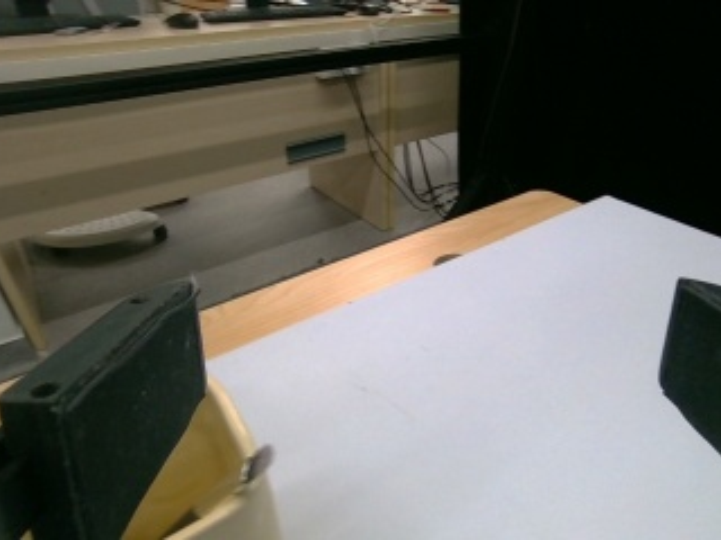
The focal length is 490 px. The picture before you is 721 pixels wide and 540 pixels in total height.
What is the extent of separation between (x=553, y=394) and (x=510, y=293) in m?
0.127

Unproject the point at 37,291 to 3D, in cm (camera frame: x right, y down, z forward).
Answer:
(-103.3, 6.9, 158.9)

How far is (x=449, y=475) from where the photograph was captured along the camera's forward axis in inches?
11.47

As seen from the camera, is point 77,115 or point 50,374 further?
point 77,115

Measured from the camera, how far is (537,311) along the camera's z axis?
1.398 ft

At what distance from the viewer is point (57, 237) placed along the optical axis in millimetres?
1633

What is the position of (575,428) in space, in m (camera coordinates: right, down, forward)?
(0.142, 0.105, 0.316)

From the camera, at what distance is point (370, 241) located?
182.7cm

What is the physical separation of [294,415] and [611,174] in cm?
135.2

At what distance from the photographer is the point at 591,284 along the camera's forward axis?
1.501 feet

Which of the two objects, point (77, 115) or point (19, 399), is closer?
point (19, 399)

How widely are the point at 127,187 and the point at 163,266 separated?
440mm

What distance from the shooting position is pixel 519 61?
54.97 inches

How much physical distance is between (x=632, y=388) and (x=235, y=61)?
962 mm

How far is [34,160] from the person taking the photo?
1.172 metres

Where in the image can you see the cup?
[221, 500]

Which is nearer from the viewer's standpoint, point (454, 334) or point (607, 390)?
point (607, 390)

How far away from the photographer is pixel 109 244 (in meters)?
1.837
